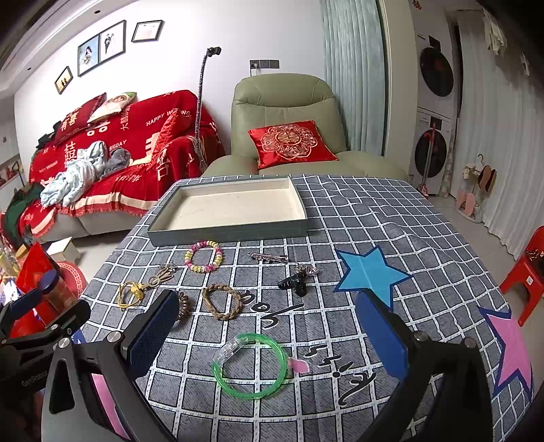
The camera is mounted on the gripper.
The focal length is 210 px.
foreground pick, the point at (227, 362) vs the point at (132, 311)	the point at (227, 362)
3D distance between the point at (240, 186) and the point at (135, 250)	29.1cm
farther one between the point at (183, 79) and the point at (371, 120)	the point at (183, 79)
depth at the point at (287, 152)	99.3cm
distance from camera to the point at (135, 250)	34.8cm
